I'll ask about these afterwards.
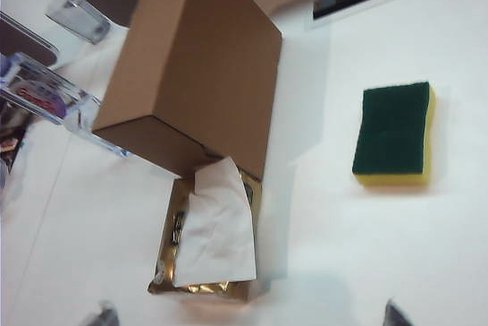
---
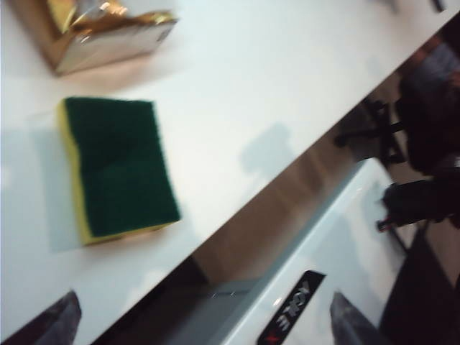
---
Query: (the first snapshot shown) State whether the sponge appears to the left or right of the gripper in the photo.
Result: right
